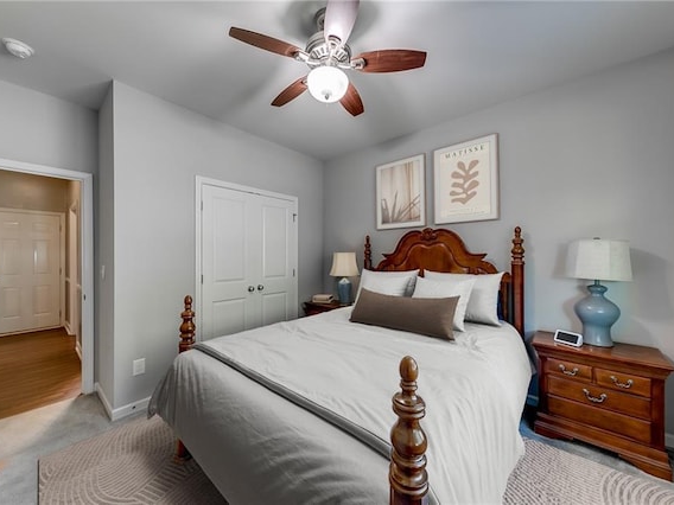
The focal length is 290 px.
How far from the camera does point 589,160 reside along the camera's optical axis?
2323mm

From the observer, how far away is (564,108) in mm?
2422

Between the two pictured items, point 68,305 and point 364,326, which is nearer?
point 364,326

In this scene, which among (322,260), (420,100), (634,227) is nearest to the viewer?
(634,227)

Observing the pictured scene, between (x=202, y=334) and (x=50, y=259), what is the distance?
414 centimetres

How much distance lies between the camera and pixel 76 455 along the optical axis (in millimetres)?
1818

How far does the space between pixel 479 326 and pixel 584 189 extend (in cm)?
133

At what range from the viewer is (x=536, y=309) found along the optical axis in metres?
2.52

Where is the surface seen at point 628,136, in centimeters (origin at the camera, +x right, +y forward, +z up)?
(208, 218, 83)

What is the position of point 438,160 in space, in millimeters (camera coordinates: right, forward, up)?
(1033, 3060, 947)

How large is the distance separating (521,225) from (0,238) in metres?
6.95

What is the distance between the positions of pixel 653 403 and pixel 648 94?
2.03 metres

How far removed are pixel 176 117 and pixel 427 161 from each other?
2.52m

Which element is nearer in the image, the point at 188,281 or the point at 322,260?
the point at 188,281

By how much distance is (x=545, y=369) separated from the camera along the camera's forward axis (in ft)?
7.01

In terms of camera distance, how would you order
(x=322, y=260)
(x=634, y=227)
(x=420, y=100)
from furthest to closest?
(x=322, y=260) → (x=420, y=100) → (x=634, y=227)

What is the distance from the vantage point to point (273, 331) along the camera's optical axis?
6.81 ft

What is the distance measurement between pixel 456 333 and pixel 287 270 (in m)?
2.21

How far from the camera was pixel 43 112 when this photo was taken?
2389 millimetres

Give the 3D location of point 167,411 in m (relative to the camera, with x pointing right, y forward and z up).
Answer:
(-0.97, 1.63, -0.91)

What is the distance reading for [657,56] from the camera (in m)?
2.09

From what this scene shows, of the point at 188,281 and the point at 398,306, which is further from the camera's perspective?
the point at 188,281

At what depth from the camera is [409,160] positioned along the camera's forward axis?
328 cm
